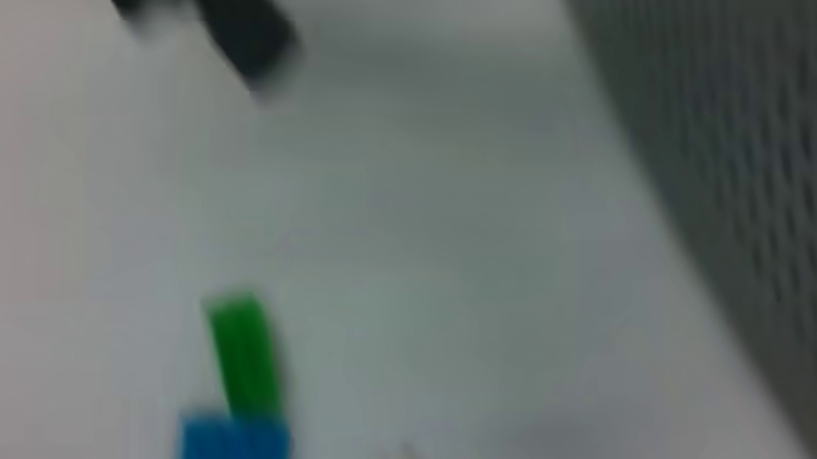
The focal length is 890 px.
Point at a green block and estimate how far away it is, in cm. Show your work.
Position in the image: (238, 323)
Endpoints: (221, 364), (273, 350)
Apparent size = sqrt((273 - 221)**2 + (364 - 350)**2) = 54 px
True size ~ 1.5 cm
Distance from the camera = focal length * true size / apparent size = 890 * 1.5 / 54 = 24.7 cm
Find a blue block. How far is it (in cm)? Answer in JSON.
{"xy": [235, 458], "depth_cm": 24.3}
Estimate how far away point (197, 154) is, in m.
0.286
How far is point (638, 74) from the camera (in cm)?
26.3
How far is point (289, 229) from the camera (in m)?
0.278
